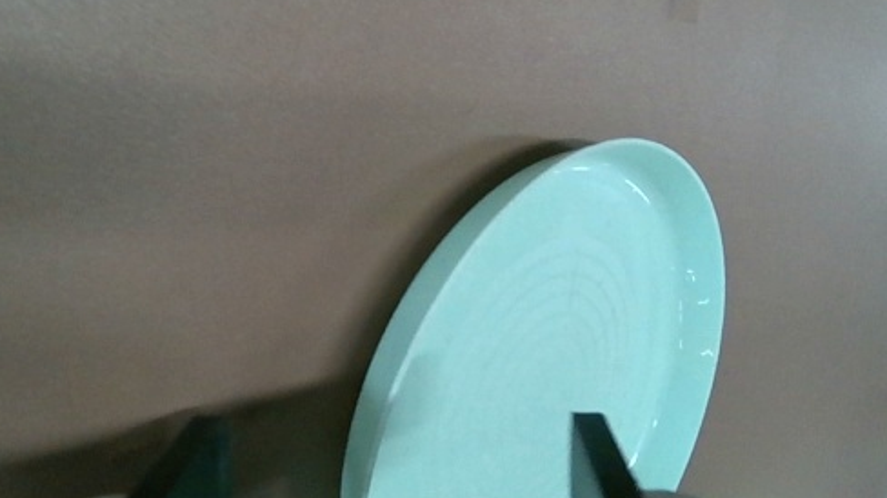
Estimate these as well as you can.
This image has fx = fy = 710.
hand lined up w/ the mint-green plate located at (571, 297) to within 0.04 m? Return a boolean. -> false
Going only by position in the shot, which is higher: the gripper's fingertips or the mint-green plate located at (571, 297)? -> the mint-green plate located at (571, 297)
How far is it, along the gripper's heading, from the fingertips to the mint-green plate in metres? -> 0.07 m
